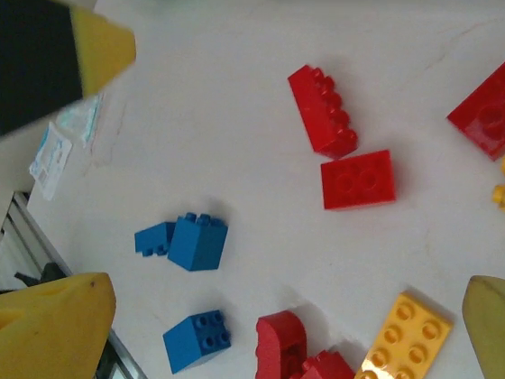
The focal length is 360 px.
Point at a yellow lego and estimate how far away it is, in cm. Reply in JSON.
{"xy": [408, 341], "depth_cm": 20.1}
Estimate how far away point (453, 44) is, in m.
0.225
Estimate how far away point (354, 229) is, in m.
0.242
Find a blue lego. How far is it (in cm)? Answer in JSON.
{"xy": [200, 337], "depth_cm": 27.1}
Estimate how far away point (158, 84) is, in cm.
41.4
